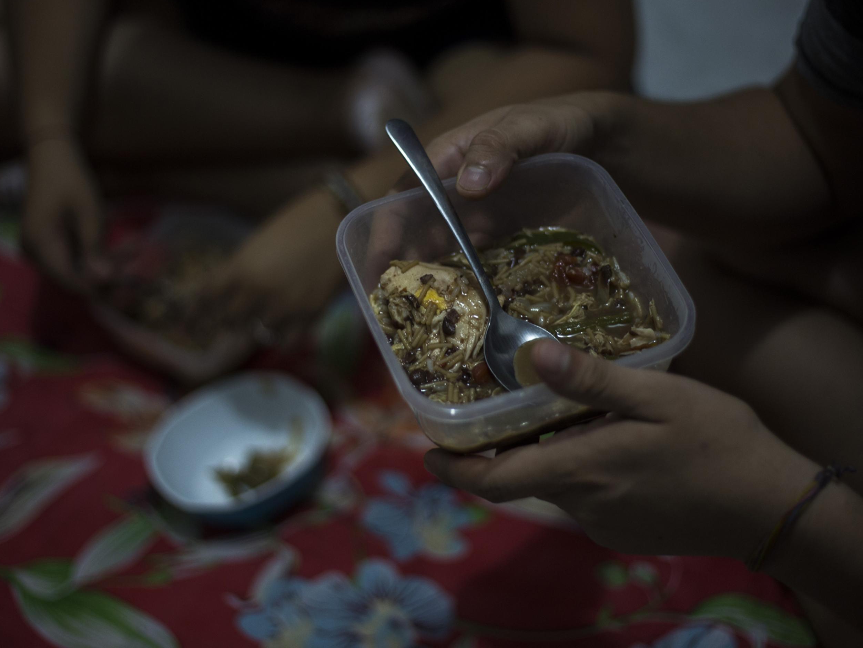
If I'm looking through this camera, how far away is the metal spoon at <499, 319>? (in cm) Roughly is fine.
It's 33 cm away.
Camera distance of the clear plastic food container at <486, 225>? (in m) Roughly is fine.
I'd say 0.38 m.
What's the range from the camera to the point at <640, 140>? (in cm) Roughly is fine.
Its depth is about 41 cm.
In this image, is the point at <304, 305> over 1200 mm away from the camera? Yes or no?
no
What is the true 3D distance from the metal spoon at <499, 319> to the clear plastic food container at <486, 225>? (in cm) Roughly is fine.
I get 7 cm.
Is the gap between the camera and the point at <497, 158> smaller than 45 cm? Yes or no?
yes
